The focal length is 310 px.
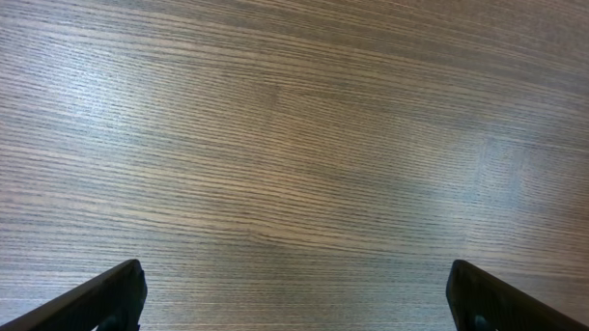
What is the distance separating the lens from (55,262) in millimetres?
182

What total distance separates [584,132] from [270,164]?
259mm

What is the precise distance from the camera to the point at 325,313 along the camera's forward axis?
0.220 metres

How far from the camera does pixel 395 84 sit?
0.697 feet

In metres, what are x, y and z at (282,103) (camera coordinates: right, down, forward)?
(-0.008, -0.039, 0.199)

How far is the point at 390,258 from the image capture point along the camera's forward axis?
0.226 m

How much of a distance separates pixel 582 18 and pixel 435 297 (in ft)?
0.803

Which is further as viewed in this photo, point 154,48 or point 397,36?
point 397,36

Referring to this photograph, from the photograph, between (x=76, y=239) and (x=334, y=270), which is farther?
(x=334, y=270)

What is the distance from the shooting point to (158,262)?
0.636ft

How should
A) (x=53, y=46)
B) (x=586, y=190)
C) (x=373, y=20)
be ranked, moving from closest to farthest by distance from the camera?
(x=53, y=46), (x=373, y=20), (x=586, y=190)

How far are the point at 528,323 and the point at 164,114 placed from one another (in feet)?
0.610

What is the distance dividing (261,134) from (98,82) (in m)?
0.096

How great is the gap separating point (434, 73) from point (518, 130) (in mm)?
86

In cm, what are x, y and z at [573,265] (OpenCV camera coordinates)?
(23.9, 8.6, 26.2)

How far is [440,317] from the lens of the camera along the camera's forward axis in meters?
0.240

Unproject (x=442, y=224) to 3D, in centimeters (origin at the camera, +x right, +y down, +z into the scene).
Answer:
(11.1, 4.4, 23.2)

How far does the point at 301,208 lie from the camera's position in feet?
0.684

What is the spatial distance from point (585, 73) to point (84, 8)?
1.167 feet

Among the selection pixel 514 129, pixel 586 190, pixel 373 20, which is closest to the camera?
pixel 373 20

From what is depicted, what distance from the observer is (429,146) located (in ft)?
0.731

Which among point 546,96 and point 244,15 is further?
point 546,96

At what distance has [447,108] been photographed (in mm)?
222
